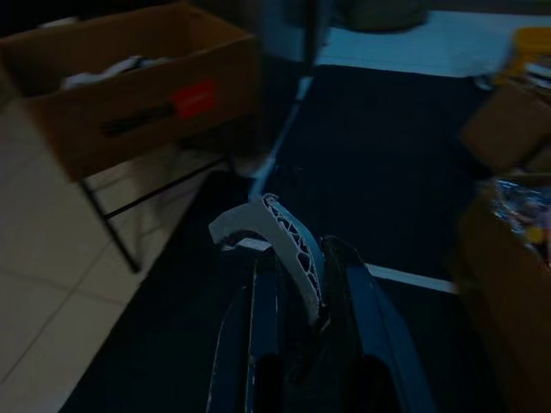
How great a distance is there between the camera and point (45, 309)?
0.915 m

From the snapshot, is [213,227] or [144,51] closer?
[213,227]

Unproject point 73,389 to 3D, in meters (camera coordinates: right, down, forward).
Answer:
(-0.451, 0.421, 0.777)

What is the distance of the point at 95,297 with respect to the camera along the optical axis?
3.027 ft

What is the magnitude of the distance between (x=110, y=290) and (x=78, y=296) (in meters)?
0.085

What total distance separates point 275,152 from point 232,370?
4.063ft

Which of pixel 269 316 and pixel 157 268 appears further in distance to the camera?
pixel 157 268

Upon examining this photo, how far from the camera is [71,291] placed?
0.945 m

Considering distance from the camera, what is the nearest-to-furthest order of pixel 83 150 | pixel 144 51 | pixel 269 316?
pixel 269 316, pixel 83 150, pixel 144 51

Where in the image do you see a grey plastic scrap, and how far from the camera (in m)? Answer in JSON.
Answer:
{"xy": [273, 230], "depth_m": 0.094}

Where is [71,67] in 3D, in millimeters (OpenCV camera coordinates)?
(-477, -310, 813)

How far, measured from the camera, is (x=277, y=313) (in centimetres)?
7.2

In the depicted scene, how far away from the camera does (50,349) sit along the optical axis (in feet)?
2.760

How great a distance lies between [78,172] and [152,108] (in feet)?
0.612

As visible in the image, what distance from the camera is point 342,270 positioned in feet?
0.267

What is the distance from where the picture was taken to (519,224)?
2.019 feet

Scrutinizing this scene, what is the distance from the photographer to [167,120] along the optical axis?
712 millimetres

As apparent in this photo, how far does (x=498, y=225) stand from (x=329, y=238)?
687mm
